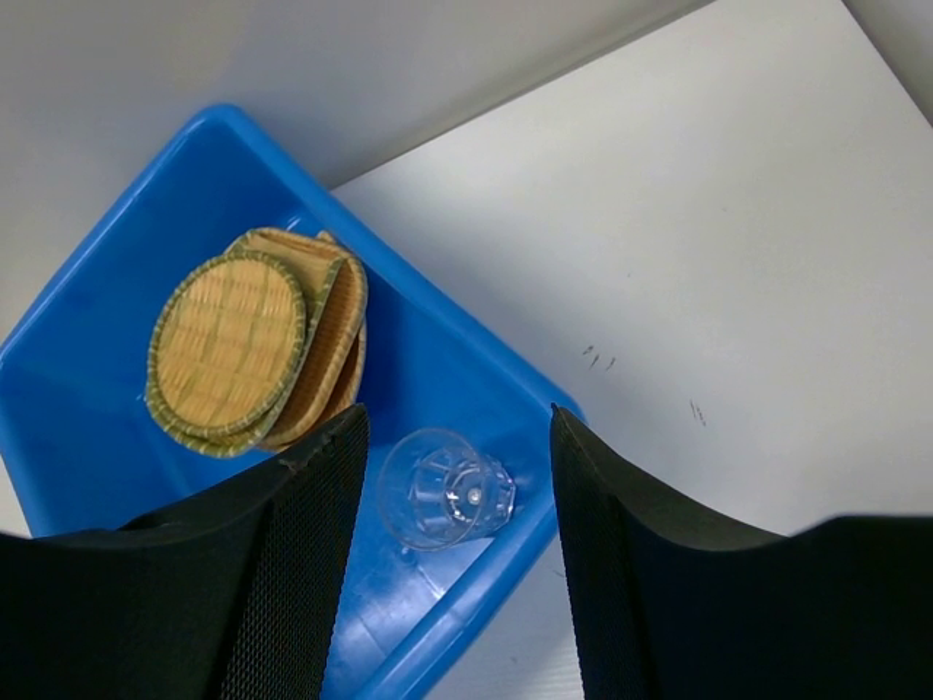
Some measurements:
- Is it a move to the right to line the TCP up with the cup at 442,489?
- No
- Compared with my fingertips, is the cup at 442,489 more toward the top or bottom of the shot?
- The cup at 442,489 is closer to the bottom edge than the fingertips.
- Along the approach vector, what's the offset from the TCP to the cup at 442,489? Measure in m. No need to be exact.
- That'd be 0.12 m.
